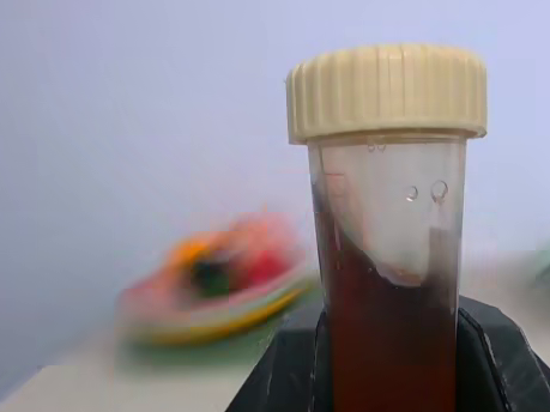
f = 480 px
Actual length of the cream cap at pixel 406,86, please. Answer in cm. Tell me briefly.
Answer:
Roughly 3.0 cm at its longest.
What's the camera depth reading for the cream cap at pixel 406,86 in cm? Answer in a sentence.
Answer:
I'd say 6.6 cm.
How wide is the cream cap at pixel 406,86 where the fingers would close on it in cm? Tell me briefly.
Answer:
1.1 cm or so.
